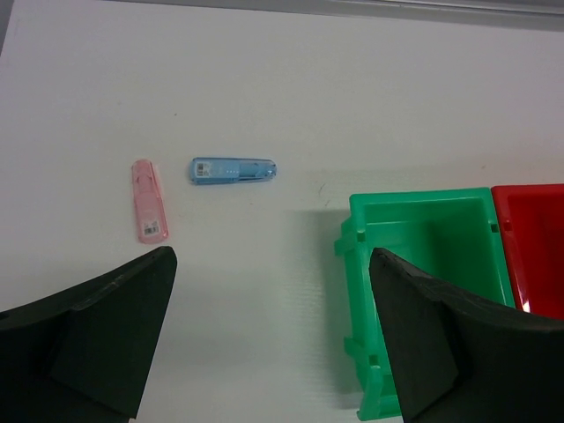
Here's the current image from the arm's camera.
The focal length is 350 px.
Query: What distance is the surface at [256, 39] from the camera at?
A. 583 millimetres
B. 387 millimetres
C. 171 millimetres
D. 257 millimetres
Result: B
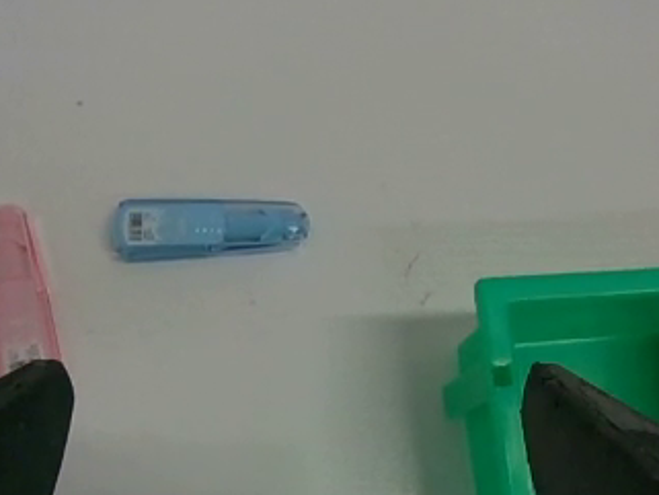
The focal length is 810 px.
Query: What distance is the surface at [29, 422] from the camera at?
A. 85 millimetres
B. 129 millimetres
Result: B
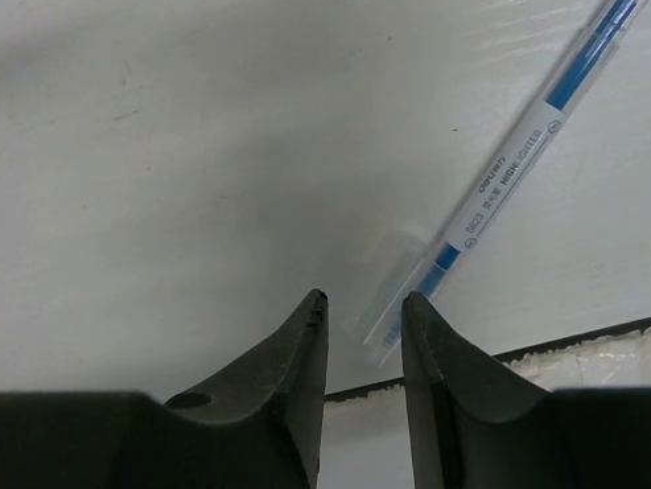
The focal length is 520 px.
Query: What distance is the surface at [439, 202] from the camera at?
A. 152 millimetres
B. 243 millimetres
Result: A
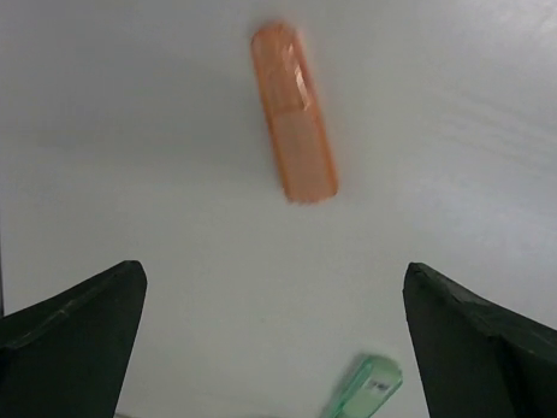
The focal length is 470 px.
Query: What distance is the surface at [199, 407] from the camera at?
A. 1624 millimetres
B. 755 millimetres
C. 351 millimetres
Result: C
